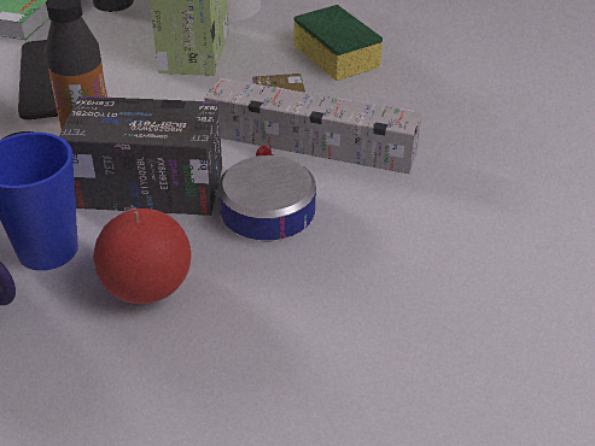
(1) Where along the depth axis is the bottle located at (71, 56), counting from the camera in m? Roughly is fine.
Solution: Maybe 0.74 m.
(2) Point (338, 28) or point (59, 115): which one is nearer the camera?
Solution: point (59, 115)
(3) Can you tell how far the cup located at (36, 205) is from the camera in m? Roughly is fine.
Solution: About 0.63 m.
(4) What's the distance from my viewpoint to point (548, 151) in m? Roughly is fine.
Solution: About 0.82 m.
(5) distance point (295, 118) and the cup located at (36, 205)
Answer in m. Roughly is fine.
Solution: About 0.26 m.
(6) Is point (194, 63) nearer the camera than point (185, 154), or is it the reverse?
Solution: Point (185, 154) is closer.
